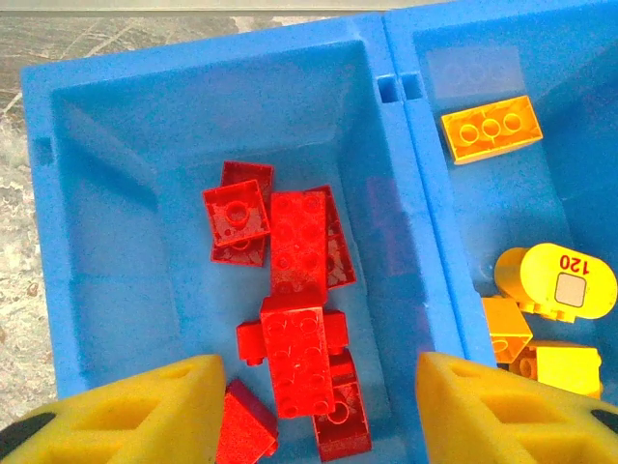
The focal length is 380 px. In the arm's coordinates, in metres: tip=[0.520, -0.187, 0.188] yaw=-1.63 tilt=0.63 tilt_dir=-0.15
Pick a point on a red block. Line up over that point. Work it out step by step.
Red block: pixel (247, 439)
Spot straight below the gripper: (305, 338)
Error right in the picture ≈ -0.030 m
Error up in the picture ≈ -0.058 m
Picture right, in the arm's axes = (cos(yaw), sin(yaw)) = (cos(-1.63), sin(-1.63)) = (-0.059, -0.998)
Picture up, in the arm's axes = (-sin(yaw), cos(yaw)) = (0.998, -0.059)
Move = error right · picture right + error up · picture up = -0.030 · (-0.059, -0.998) + (-0.058) · (0.998, -0.059) = (-0.056, 0.033) m
New position = tip + move = (0.520, -0.187) + (-0.056, 0.033) = (0.464, -0.154) m
Distance to move = √((-0.056)² + 0.033²) = 0.065 m
Lined up before the move (within 0.02 m)? 0.065 ≥ 0.02, so no
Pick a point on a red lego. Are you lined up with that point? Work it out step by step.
Red lego: pixel (299, 212)
Spot straight below the gripper: (305, 338)
Error right in the picture ≈ -0.002 m
Error up in the picture ≈ 0.068 m
Picture right, in the arm's axes = (cos(yaw), sin(yaw)) = (cos(-1.63), sin(-1.63)) = (-0.059, -0.998)
Picture up, in the arm's axes = (-sin(yaw), cos(yaw)) = (0.998, -0.059)
Move = error right · picture right + error up · picture up = -0.002 · (-0.059, -0.998) + 0.068 · (0.998, -0.059) = (0.068, -0.002) m
New position = tip + move = (0.520, -0.187) + (0.068, -0.002) = (0.588, -0.189) m
Distance to move = √(0.068² + (-0.002)²) = 0.068 m
Lined up (within 0.02 m)? 0.068 ≥ 0.02, so no
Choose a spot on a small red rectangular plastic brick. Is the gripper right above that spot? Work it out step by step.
Small red rectangular plastic brick: pixel (235, 207)
Spot straight below the gripper: (305, 338)
Error right in the picture ≈ -0.039 m
Error up in the picture ≈ 0.071 m
Picture right, in the arm's axes = (cos(yaw), sin(yaw)) = (cos(-1.63), sin(-1.63)) = (-0.059, -0.998)
Picture up, in the arm's axes = (-sin(yaw), cos(yaw)) = (0.998, -0.059)
Move = error right · picture right + error up · picture up = -0.039 · (-0.059, -0.998) + 0.071 · (0.998, -0.059) = (0.073, 0.035) m
New position = tip + move = (0.520, -0.187) + (0.073, 0.035) = (0.593, -0.152) m
Distance to move = √(0.073² + 0.035²) = 0.081 m
Lined up (within 0.02 m)? 0.081 ≥ 0.02, so no
